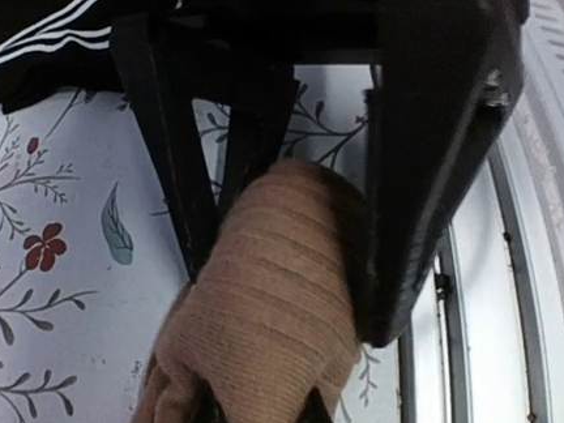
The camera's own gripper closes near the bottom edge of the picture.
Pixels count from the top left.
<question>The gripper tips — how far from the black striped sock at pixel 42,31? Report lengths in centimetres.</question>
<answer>~19.0cm</answer>
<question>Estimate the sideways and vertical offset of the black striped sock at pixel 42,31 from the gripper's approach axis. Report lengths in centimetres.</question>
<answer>10.7cm to the left / 7.0cm up</answer>
